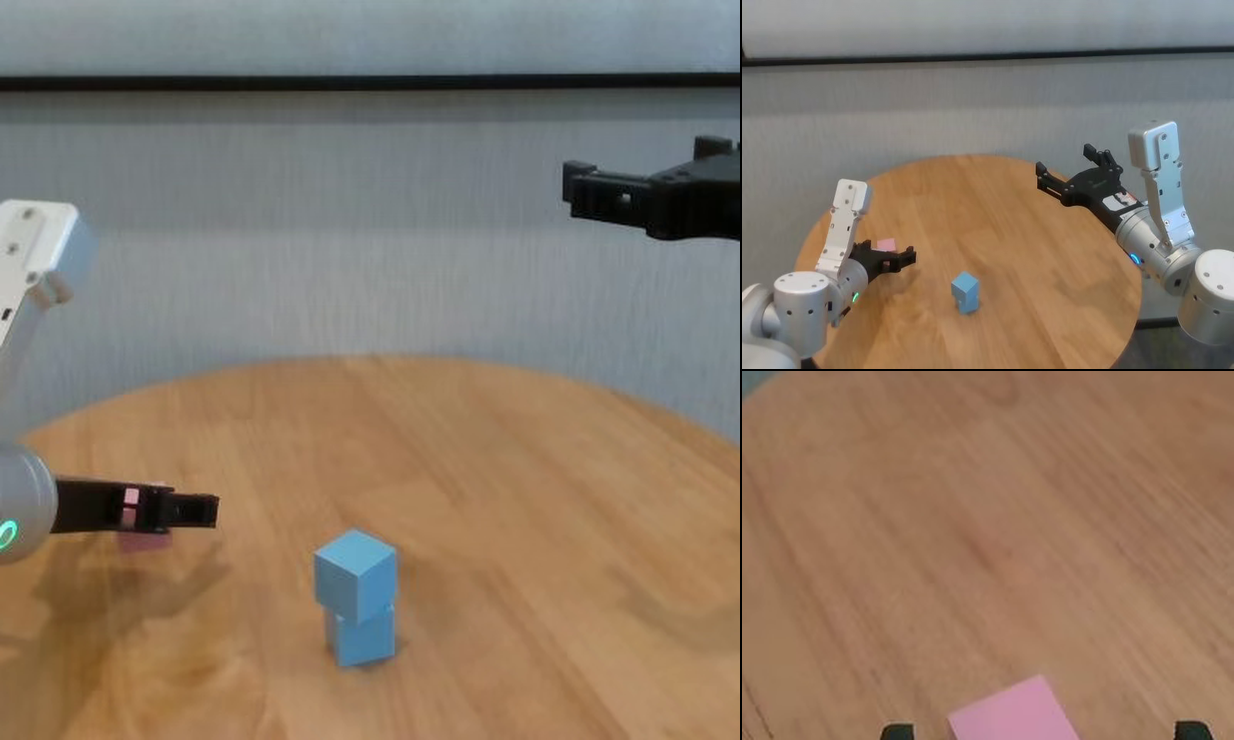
Identify the one closer to the camera: the spot at [951, 491] or the spot at [1113, 376].
=> The spot at [951, 491] is in front.
distance the spot at [833, 545] and the spot at [951, 491]
Measure in centimeters. Round it.
=> Just about 5 cm.
The spot at [833, 545] is how far from the camera, in centimeters? Round it.
=> I'd say 26 cm.
